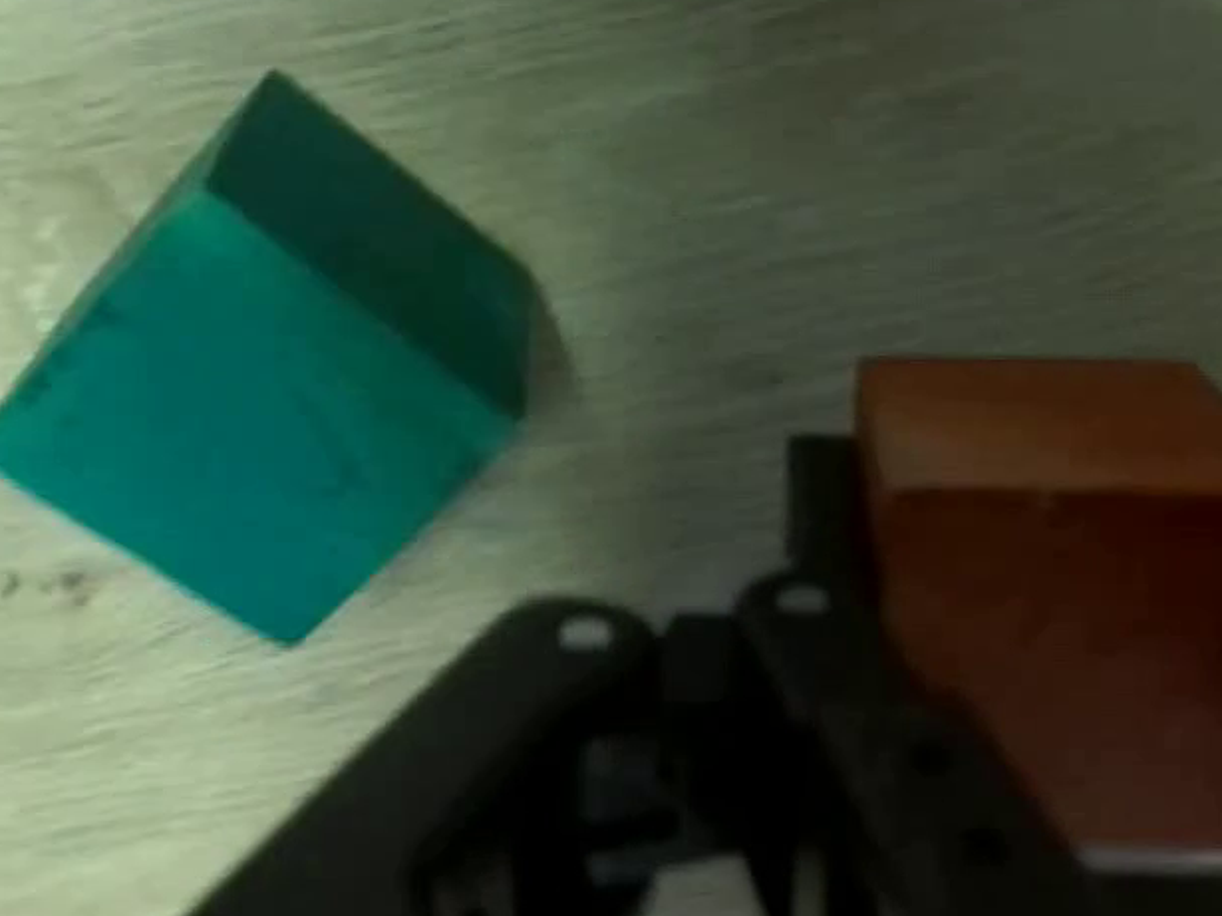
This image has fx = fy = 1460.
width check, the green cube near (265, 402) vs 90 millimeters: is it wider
No.

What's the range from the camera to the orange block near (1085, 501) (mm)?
135 millimeters.

